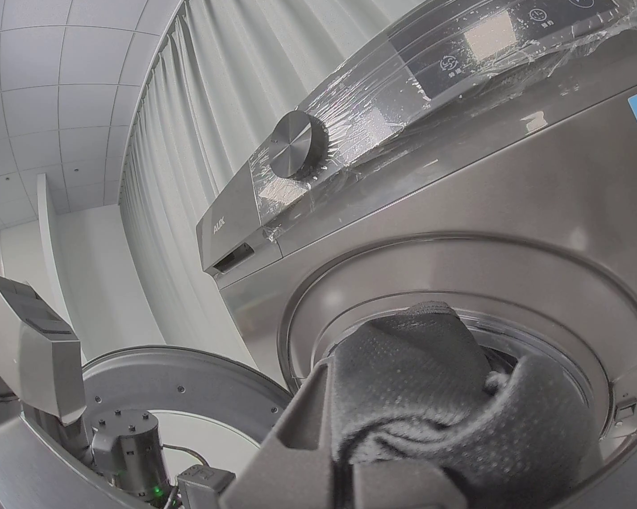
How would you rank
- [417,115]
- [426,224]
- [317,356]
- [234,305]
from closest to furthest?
[417,115] → [426,224] → [317,356] → [234,305]

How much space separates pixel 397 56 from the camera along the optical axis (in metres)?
0.122

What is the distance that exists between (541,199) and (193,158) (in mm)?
1620

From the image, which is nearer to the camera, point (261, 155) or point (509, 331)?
point (509, 331)

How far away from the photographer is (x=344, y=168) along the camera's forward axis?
0.543 ft

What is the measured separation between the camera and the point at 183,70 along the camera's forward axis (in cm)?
121.4

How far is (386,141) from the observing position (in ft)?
0.458

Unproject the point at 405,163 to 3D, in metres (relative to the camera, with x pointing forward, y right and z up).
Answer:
(0.143, 0.058, 0.062)

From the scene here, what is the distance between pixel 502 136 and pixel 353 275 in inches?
6.36

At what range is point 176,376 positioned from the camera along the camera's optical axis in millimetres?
265

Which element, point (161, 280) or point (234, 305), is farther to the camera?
point (161, 280)

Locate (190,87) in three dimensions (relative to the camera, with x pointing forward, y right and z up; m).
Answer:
(1.164, -0.847, 1.047)

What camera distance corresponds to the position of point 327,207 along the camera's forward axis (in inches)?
7.64

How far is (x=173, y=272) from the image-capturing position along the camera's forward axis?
2.064m

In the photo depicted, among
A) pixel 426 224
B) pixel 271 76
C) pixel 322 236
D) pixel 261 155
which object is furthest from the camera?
pixel 271 76

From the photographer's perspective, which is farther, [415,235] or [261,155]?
[261,155]

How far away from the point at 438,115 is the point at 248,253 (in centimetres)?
25.7

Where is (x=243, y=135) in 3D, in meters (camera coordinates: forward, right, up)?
(0.973, -0.359, 0.547)

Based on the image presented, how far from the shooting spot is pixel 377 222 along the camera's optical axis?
0.560ft

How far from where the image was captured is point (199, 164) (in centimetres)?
125.1

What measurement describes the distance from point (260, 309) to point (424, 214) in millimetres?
253

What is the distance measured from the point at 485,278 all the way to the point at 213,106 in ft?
4.679

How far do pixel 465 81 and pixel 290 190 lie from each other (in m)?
0.161
